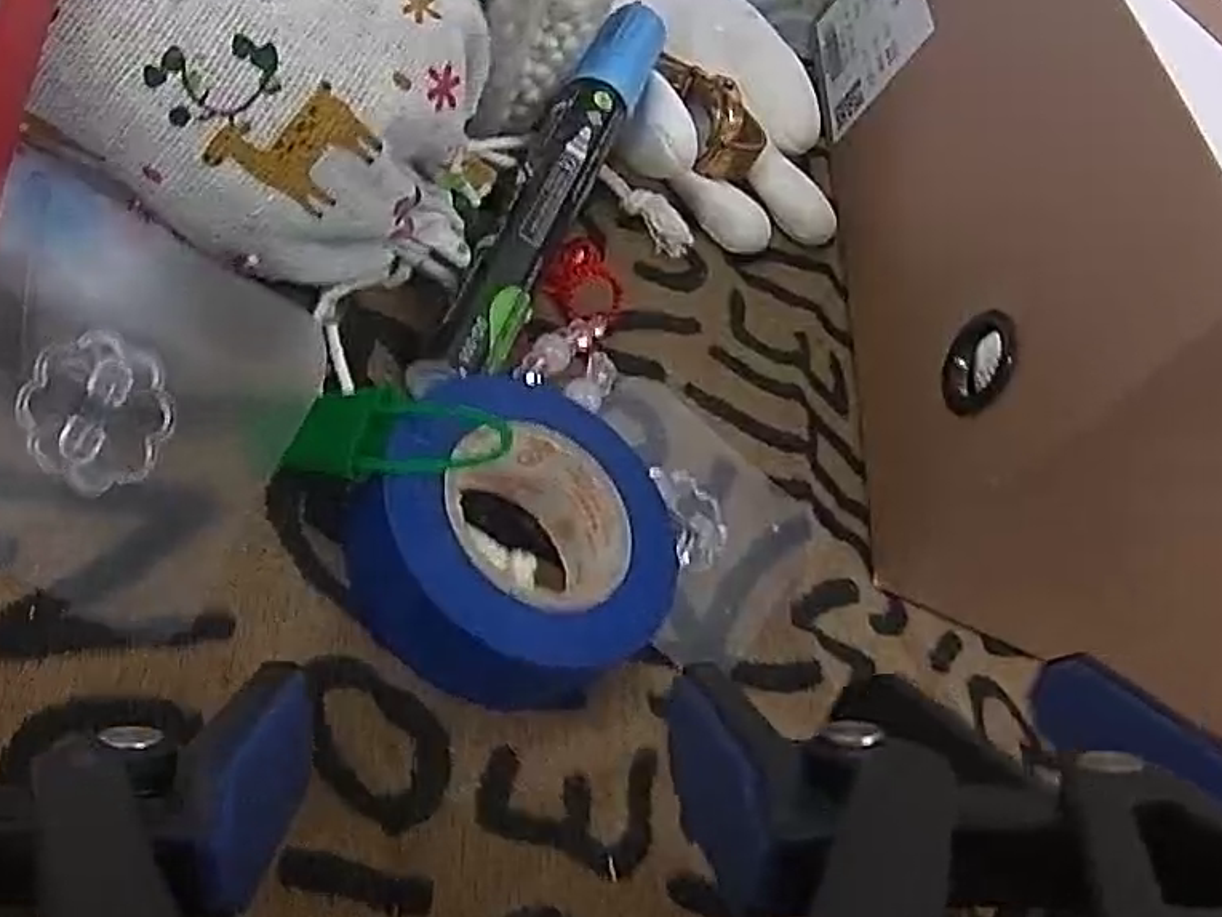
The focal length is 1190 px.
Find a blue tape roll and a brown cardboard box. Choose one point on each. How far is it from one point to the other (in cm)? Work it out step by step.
Blue tape roll: pixel (506, 648), depth ≈ 18.0 cm
Brown cardboard box: pixel (1198, 490), depth ≈ 22.2 cm
Difference across the image ≈ 15.0 cm
Depth difference = 22.2 − 18.0 = 4.2 cm
Straight-line distance = √(difference across the image² + depth difference²) = √(15.0² + 4.2²) = 15.6 cm
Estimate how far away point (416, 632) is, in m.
0.18
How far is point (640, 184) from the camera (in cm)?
30.3
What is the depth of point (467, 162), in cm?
24.3
